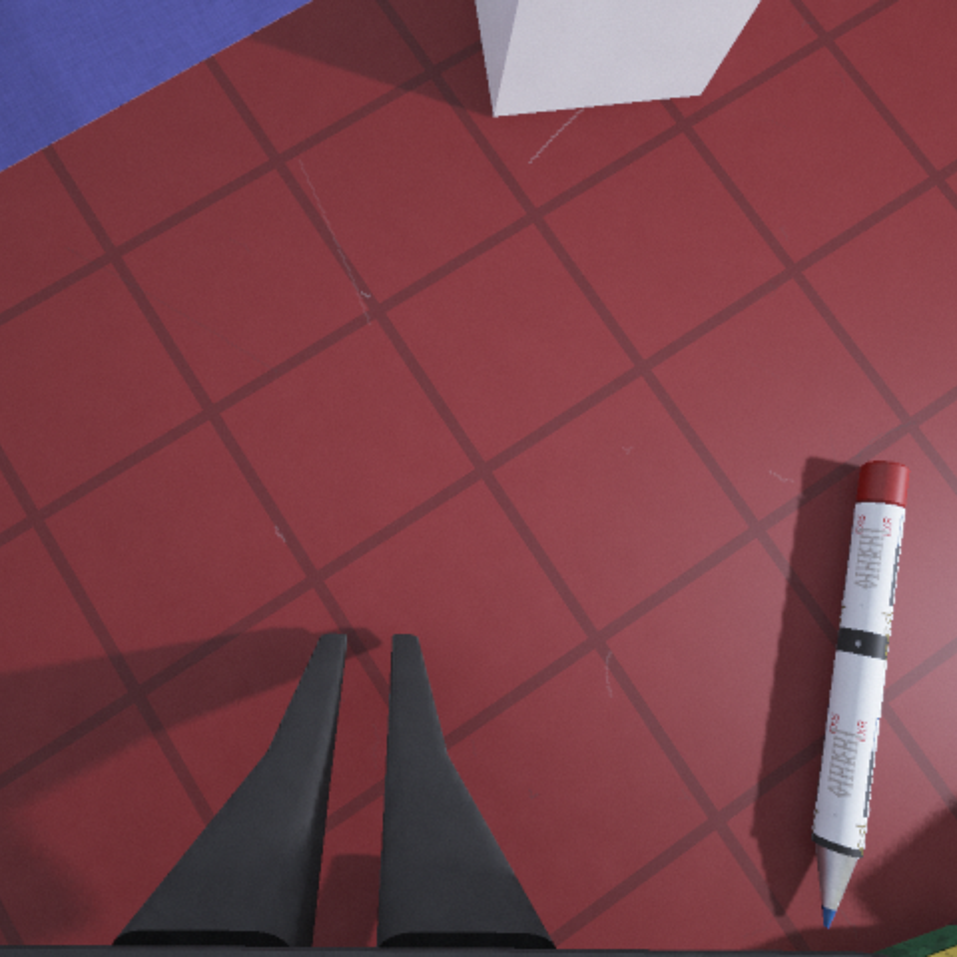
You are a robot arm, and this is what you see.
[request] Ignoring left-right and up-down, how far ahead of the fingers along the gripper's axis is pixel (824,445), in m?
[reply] approximately 0.04 m
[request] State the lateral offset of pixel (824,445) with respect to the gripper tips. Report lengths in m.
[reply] right 0.12 m
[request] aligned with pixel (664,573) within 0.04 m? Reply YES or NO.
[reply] NO
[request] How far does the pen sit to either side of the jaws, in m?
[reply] right 0.12 m
